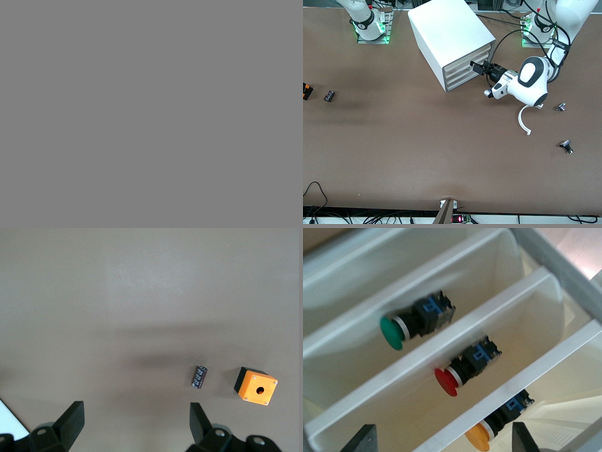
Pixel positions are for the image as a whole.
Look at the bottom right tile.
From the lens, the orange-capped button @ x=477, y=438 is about 23.3 centimeters away.
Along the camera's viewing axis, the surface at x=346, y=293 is 26.4 centimeters out.
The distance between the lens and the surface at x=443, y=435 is 17.3 centimeters.
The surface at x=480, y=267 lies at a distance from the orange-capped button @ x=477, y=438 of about 18.2 centimeters.
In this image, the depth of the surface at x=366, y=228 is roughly 23.5 centimeters.
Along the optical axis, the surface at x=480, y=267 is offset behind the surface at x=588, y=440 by 7.7 centimeters.
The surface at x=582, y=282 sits 20.0 centimeters from the camera.
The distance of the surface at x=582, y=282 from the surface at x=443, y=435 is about 17.6 centimeters.
